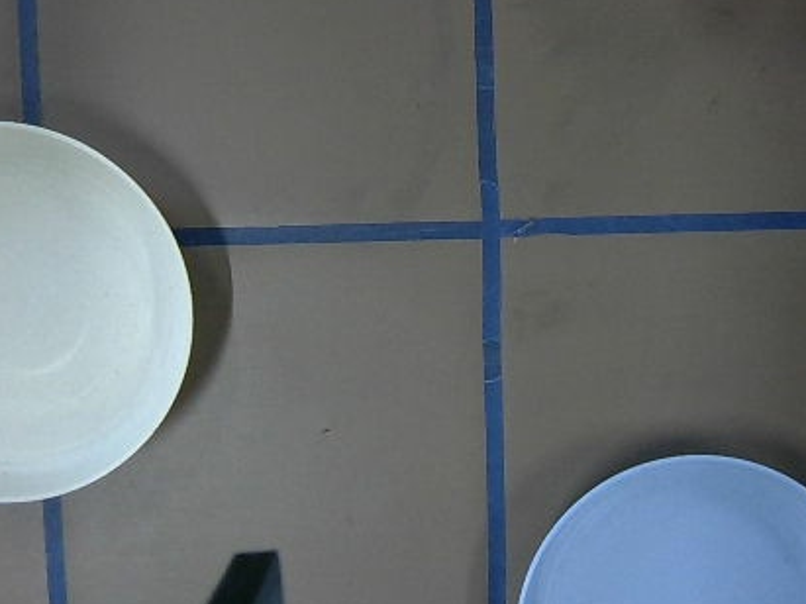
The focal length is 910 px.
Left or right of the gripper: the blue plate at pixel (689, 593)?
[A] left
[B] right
B
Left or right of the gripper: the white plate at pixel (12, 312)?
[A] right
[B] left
B
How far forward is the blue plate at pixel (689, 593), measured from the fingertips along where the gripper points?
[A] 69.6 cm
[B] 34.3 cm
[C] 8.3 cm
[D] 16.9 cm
B
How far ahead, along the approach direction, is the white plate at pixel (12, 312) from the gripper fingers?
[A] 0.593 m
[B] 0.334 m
B
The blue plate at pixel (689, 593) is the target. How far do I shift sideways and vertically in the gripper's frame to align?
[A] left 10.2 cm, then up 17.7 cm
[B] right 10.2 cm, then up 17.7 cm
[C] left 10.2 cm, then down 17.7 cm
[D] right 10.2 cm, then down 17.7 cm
D
